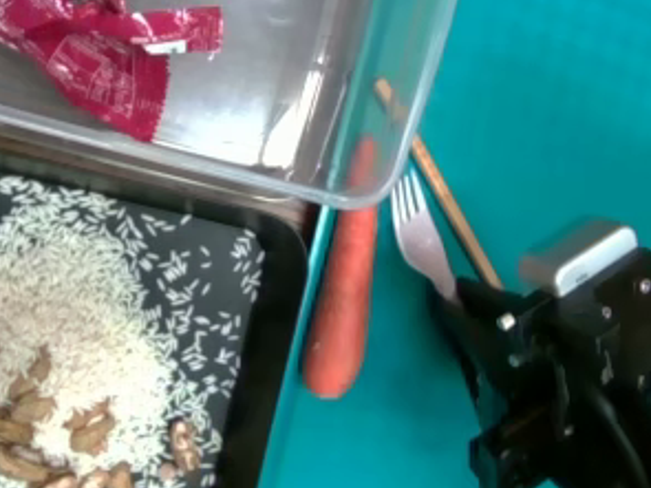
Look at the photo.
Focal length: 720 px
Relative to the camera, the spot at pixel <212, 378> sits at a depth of 0.355 m.
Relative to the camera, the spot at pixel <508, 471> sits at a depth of 0.306 m.
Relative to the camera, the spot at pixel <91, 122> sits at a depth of 0.309 m.
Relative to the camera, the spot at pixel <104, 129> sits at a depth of 0.307 m.
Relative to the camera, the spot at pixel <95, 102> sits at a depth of 0.289 m.
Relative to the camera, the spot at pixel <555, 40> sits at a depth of 0.405 m.
